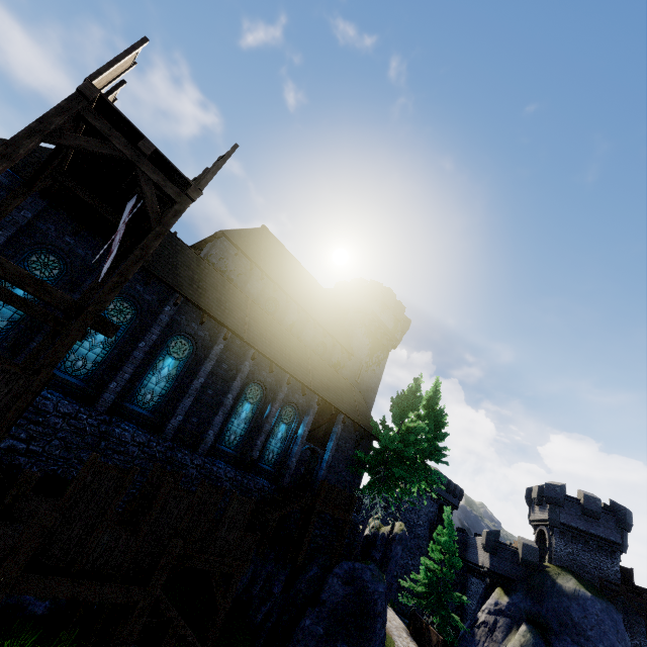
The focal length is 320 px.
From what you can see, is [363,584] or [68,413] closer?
[68,413]

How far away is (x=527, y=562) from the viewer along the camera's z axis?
28.6 meters

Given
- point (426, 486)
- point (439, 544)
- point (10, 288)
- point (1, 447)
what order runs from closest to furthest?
point (1, 447)
point (10, 288)
point (426, 486)
point (439, 544)

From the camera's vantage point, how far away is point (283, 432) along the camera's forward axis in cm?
1992

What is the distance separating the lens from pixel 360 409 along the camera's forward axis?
1026 inches

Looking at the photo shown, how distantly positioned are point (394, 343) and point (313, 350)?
41.9 ft

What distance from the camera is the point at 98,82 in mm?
7941

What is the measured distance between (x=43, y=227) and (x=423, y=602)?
1478 inches

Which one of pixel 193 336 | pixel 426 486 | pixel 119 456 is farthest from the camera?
pixel 426 486

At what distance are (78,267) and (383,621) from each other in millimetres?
22746

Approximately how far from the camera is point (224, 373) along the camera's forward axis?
17.2m

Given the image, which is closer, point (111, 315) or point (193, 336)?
point (111, 315)

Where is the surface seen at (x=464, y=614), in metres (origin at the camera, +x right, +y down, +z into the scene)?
(15.72, 32.40, 36.06)

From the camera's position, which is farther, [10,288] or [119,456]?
[119,456]

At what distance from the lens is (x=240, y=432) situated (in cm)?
1775

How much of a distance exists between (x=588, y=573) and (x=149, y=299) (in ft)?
134

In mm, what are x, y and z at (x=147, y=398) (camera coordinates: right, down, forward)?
(-7903, 3374, 14492)

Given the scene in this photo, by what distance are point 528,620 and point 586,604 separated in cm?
455

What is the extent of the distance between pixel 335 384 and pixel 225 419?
31.3ft

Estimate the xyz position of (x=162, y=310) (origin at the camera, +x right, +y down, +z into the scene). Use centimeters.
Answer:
(-744, -58, 1493)

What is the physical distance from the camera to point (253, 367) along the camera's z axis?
60.8 feet

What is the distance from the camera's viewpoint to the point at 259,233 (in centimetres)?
2556

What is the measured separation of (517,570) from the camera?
29.1 m
